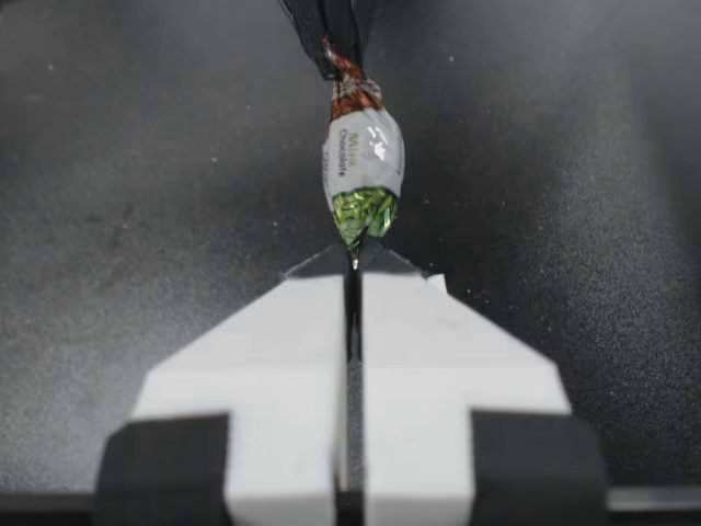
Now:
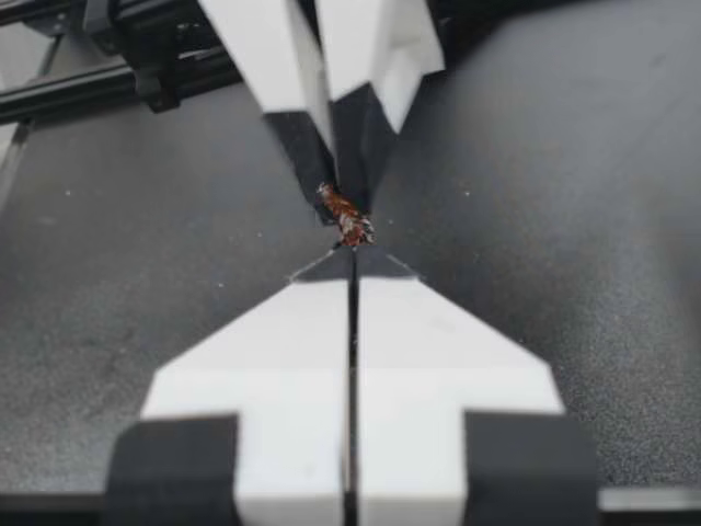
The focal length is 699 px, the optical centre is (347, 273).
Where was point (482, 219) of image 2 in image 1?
[466, 85]
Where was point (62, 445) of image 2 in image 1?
[79, 316]
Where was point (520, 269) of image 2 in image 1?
[503, 133]
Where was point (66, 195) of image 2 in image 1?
[48, 71]
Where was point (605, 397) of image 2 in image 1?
[579, 253]
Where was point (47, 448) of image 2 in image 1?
[65, 319]
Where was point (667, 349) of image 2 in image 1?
[639, 207]
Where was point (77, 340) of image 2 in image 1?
[79, 217]
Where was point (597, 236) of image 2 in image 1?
[578, 98]
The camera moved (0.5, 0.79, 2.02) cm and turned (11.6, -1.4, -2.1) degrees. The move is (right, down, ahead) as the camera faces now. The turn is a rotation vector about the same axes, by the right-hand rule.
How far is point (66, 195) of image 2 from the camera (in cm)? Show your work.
In image 1: (48, 71)
Lens distortion: small
Without the rotation = (48, 71) rotated by (-11.6, 1.4, 2.1) degrees = (83, 209)
Parallax in x = 83 - 66 = 17 px
Pixels from centre = 83 - 347 = -264 px
Depth = (focal length · move right - pixels from centre · move ahead) / parallax = (699 · 0.5 - (-264) · 2.02) / 17 = (349.5 - (-533.28)) / 17 = 882.78 / 17 = 51.9 cm
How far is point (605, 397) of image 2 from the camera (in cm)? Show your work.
In image 1: (579, 253)
Lens distortion: small
Without the rotation = (579, 253) rotated by (-11.6, 1.4, 2.1) degrees = (600, 405)
Parallax in y = 405 - 397 = 8 px, too small to triangulate
Depth by eye ≈ 33.0 cm
